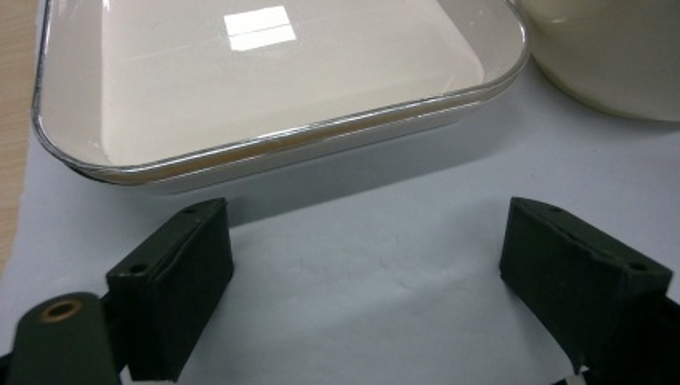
- How far from the camera would you say the spot at (177, 292) is? Answer in cm.
- 6.5 cm from the camera.
- For my depth test, please say which of the spot at (603, 356) and the spot at (226, 113) is the farther object.
- Looks like the spot at (226, 113).
- Guess how far the spot at (401, 235) is from the lens. Answer in cm.
- The spot at (401, 235) sits about 10.7 cm away.
- The spot at (271, 355) — depth? Answer in cm.
- That's 9.1 cm.
- For this image, determine the depth of the spot at (42, 109). Answer in cm.
- Roughly 9.5 cm from the viewpoint.
- The spot at (602, 21) — depth? Answer in cm.
- 9.5 cm from the camera.
- Find the real distance, not the image one, between the spot at (401, 235) and the spot at (42, 109). Answer in cm.
- It comes to 10.8 cm.
